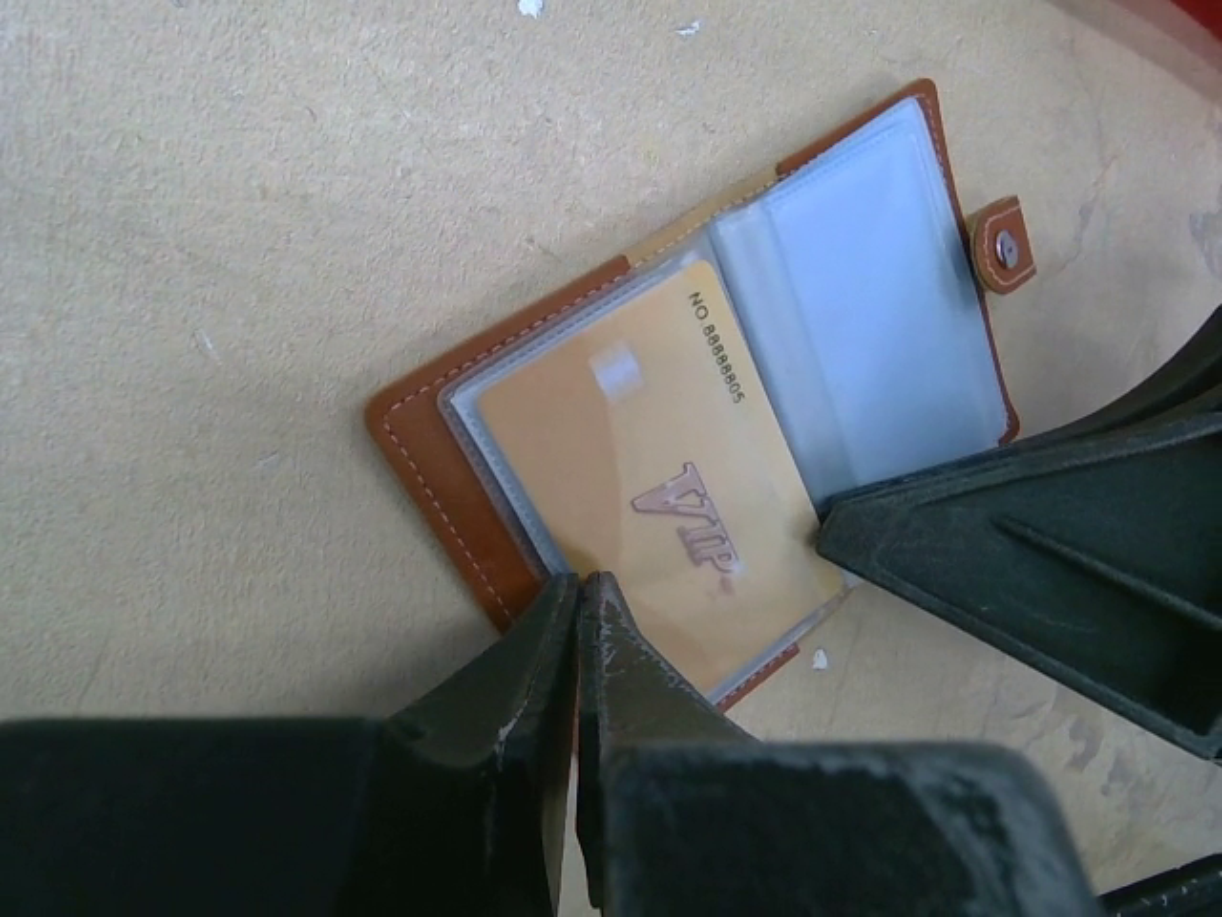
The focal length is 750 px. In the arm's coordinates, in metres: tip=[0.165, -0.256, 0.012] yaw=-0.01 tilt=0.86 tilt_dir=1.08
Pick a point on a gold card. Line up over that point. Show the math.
Gold card: at (638, 430)
Spot straight below the gripper: (562, 580)
Gap right in the image ≈ 0.013 m
Gap up in the image ≈ 0.031 m
Image right, in the arm's axes = (cos(yaw), sin(yaw)) = (cos(-0.01), sin(-0.01)) = (1.000, -0.010)
Image up, in the arm's axes = (-sin(yaw), cos(yaw)) = (0.010, 1.000)
Move = gap right × image right + gap up × image up = 0.013 × (1.000, -0.010) + 0.031 × (0.010, 1.000) = (0.013, 0.031) m
Goal = tip + move = (0.165, -0.256) + (0.013, 0.031) = (0.178, -0.225) m
Distance to move = √(0.013² + 0.031²) = 0.034 m
Lined up before moving (within 0.02 m)? 0.034 ≥ 0.02, so no
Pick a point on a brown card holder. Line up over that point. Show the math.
Brown card holder: at (405, 419)
Spot straight below the gripper: (562, 580)
Gap right in the image ≈ -0.032 m
Gap up in the image ≈ 0.034 m
Image right, in the arm's axes = (cos(yaw), sin(yaw)) = (cos(-0.01), sin(-0.01)) = (1.000, -0.010)
Image up, in the arm's axes = (-sin(yaw), cos(yaw)) = (0.010, 1.000)
Move = gap right × image right + gap up × image up = -0.032 × (1.000, -0.010) + 0.034 × (0.010, 1.000) = (-0.032, 0.034) m
Goal = tip + move = (0.165, -0.256) + (-0.032, 0.034) = (0.133, -0.222) m
Distance to move = √((-0.032)² + 0.034²) = 0.047 m
Lined up before moving (within 0.02 m)? 0.047 ≥ 0.02, so no
